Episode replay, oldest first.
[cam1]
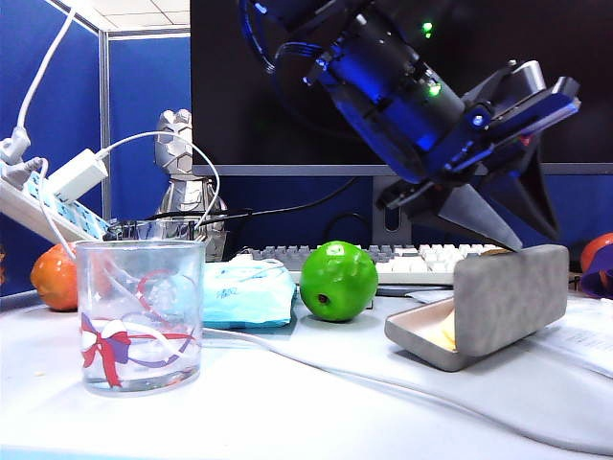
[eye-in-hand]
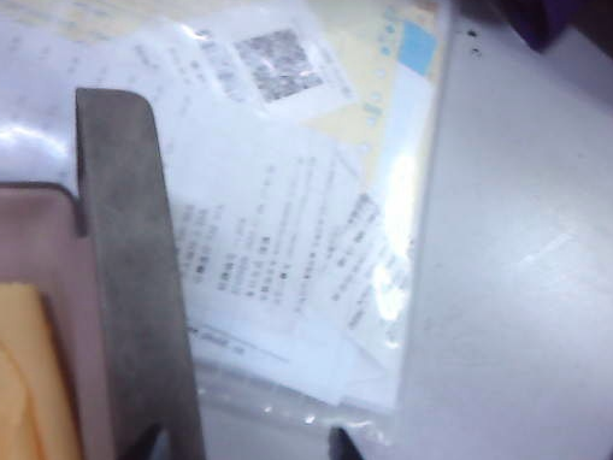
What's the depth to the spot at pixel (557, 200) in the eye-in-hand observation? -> about 10.1 inches
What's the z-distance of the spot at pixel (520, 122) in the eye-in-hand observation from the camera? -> about 10.3 inches
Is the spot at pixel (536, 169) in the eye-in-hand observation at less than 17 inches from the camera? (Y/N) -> Y
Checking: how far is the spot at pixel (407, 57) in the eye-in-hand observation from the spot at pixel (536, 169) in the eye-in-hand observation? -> about 3.1 inches
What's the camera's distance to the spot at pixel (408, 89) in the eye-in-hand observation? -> about 9.5 inches
